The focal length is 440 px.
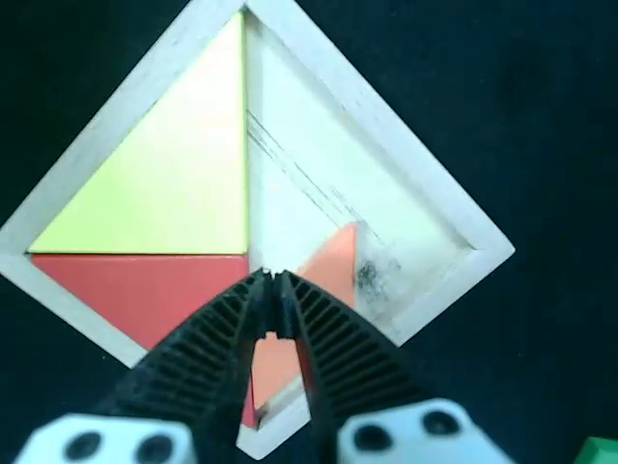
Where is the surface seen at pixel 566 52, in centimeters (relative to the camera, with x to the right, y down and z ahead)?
(8.1, -5.3, 13.5)

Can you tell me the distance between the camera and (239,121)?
13.3cm

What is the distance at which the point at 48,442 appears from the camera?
0.07 metres

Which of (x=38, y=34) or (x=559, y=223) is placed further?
(x=559, y=223)

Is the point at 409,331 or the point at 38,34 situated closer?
the point at 38,34

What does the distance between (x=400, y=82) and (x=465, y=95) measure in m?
0.02

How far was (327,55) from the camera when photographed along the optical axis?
130mm

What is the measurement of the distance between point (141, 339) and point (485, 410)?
13.3cm

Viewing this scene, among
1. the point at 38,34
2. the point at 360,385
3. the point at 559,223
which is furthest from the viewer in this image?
the point at 559,223

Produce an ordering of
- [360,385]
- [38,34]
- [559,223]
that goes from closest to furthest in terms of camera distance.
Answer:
[360,385], [38,34], [559,223]

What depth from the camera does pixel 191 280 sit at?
146mm

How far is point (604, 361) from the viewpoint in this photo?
16.9 cm

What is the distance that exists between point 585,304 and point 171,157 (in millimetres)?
155

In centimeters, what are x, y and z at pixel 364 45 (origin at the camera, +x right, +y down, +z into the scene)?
(1.8, -5.4, 13.2)

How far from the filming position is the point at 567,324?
163mm

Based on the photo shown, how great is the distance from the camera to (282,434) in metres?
0.17

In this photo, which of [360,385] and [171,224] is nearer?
[360,385]

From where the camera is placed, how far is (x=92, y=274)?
0.474 ft

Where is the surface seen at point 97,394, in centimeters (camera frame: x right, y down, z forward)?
(-7.7, 6.3, 16.3)

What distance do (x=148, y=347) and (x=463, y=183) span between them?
0.12 m

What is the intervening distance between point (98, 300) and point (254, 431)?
2.97 inches

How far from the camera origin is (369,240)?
0.15 m

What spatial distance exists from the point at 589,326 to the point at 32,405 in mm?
210
